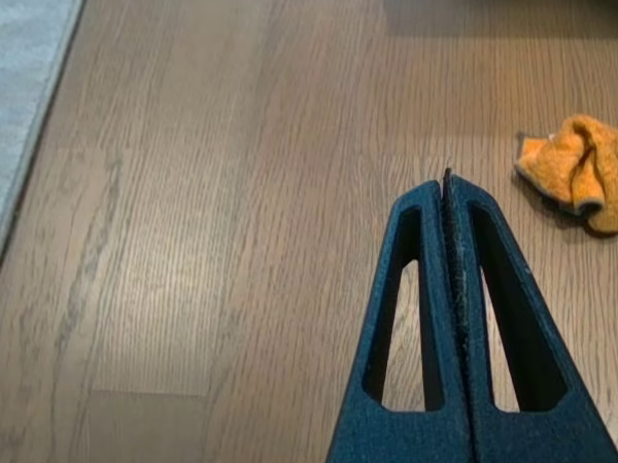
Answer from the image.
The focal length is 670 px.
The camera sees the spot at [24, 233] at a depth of 32.5 in.
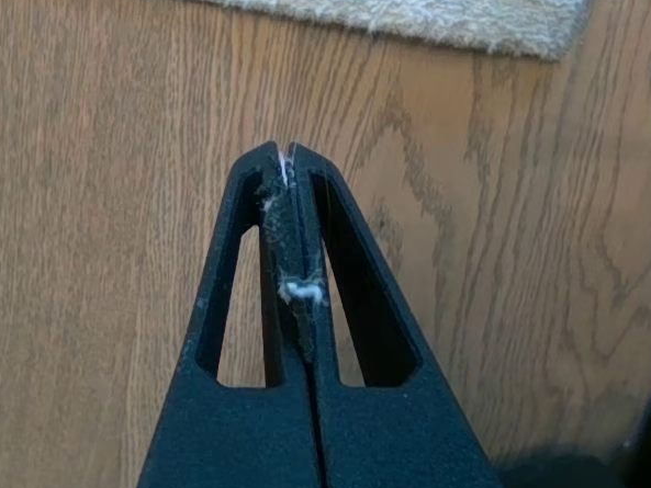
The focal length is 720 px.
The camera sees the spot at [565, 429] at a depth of 22.8 in.
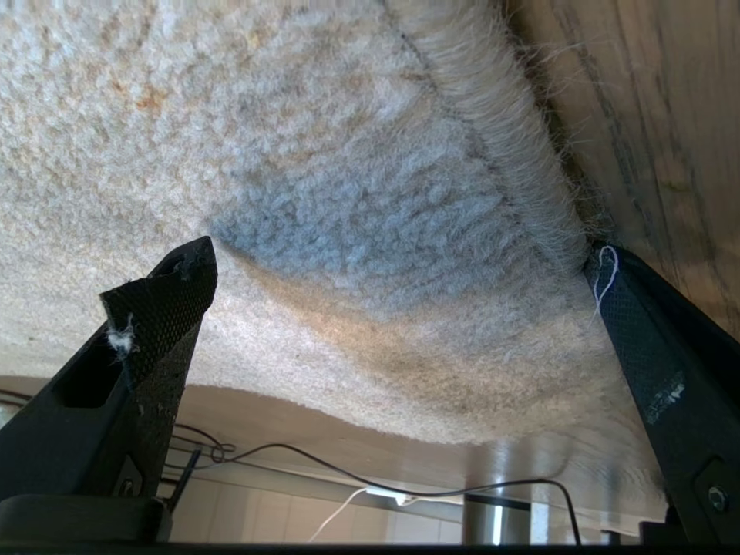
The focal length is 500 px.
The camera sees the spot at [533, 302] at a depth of 5.7 in.
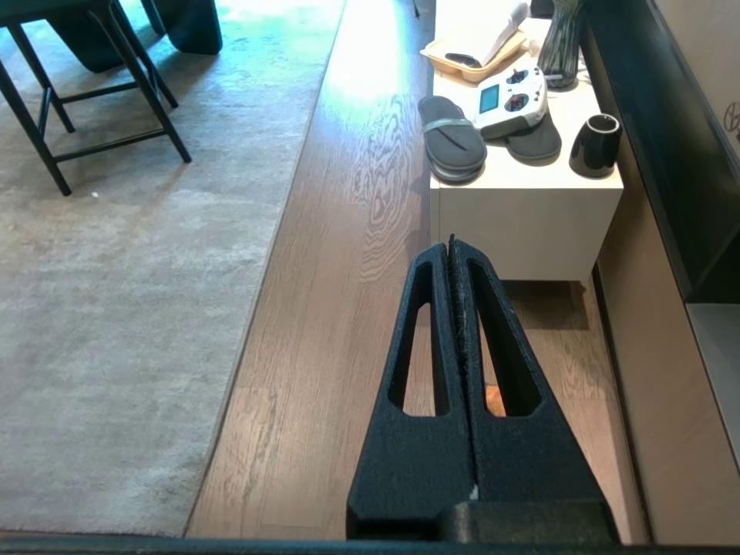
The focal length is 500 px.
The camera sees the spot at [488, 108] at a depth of 41.2 in.
